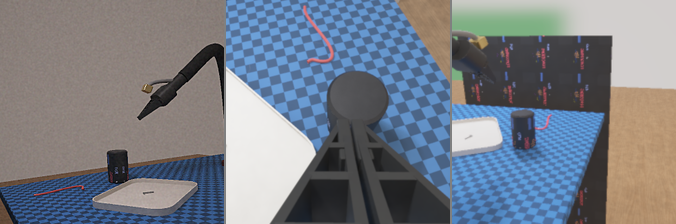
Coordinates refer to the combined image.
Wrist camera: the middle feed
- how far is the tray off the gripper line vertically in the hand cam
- Down by 6.4 inches
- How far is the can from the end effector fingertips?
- 5.3 inches
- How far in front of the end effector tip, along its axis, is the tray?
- 5.7 inches
